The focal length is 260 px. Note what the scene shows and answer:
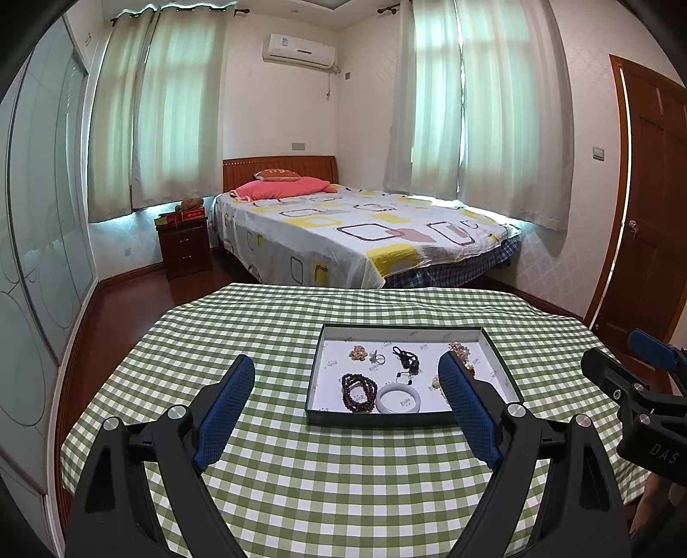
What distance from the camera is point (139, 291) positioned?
170.0 centimetres

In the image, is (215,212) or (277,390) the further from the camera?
(215,212)

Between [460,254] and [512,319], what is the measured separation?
1.901ft

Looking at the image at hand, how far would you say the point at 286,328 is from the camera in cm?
54.9

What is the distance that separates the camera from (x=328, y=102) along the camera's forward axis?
259.6 centimetres

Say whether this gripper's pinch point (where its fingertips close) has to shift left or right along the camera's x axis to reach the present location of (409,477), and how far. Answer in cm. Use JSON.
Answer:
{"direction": "right", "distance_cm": 7.8}

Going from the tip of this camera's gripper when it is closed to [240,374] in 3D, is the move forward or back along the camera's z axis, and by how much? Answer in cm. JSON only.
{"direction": "back", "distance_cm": 3.0}

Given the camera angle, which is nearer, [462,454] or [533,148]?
[462,454]

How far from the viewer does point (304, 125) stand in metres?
2.57

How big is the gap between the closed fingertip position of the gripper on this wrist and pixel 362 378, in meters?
0.30

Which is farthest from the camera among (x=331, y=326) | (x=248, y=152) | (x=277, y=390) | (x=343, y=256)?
(x=248, y=152)

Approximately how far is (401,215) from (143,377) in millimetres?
1376

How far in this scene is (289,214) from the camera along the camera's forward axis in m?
1.34

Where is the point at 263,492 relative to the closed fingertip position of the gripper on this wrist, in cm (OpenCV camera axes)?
(-9.9, 21.0, 10.0)

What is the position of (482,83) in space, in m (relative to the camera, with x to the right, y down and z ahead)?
(1.005, -1.518, 1.317)

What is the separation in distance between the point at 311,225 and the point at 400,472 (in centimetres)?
97.8

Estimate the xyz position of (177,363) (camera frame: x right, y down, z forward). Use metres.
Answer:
(-0.328, 0.147, 0.418)

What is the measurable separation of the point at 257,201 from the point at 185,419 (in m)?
2.15

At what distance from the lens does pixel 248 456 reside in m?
0.28

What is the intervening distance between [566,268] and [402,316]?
5.270 feet

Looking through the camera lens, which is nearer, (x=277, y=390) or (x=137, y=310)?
(x=277, y=390)

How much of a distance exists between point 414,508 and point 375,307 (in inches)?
18.29

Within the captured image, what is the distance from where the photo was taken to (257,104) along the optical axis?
7.033 feet

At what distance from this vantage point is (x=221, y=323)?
1.806 ft

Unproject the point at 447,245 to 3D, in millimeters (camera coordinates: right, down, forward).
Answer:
(431, -178, 1065)

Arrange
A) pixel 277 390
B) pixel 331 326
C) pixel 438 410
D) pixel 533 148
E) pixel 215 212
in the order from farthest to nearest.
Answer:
pixel 215 212 > pixel 533 148 > pixel 331 326 > pixel 277 390 > pixel 438 410

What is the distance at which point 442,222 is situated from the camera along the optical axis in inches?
52.95
